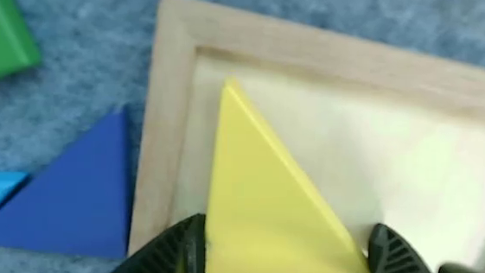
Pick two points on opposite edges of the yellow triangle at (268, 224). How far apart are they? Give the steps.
Real size ≈ 3.9 cm
Opposite edges: (207, 217), (348, 234)
Size in the image = sqrt((348 - 207)^2 + (234 - 217)^2) = 142 px
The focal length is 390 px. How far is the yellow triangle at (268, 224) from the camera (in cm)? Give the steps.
Distance = focal length * real size / size in the image = 390 * 3.9 / 142 = 10.7 cm
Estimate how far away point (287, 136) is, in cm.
10.7
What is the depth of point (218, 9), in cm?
8.7
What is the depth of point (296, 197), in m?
0.102
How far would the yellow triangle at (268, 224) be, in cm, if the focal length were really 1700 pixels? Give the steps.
Distance = focal length * real size / size in the image = 1700 * 3.9 / 142 = 46.7 cm
